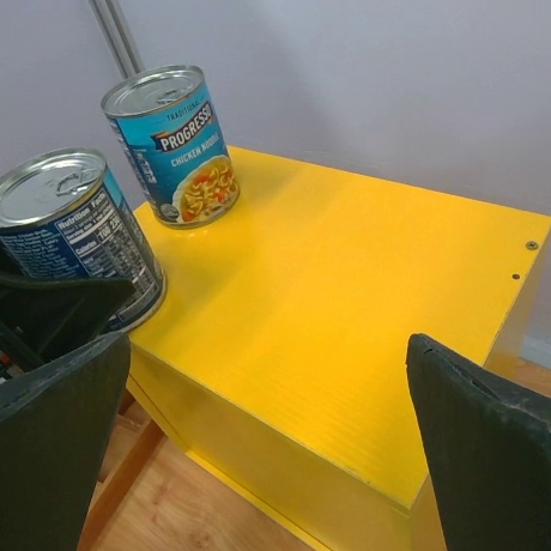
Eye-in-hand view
### If the robot picked up the Progresso Chicken Noodle can at pixel 161,114, would it need to carry it left or right to reach the silver-topped can at pixel 56,212?
(A) right
(B) left
B

### Which way, up or down in the image, would the Progresso Chicken Noodle can at pixel 161,114 have to slide to end up at the silver-topped can at pixel 56,212?
(A) down
(B) up
A

### Assess: does a 20 centimeters forward motion of the gripper take the fingertips past the silver-topped can at pixel 56,212?
(A) No
(B) Yes
B

